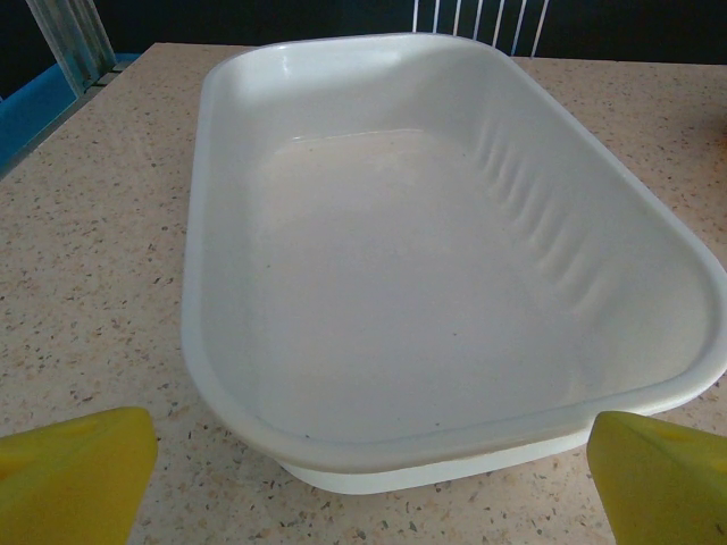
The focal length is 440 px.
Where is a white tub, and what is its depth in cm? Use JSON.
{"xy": [195, 295], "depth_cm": 12.6}
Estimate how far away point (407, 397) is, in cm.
17.5
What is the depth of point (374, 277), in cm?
21.8
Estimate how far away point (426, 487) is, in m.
0.153
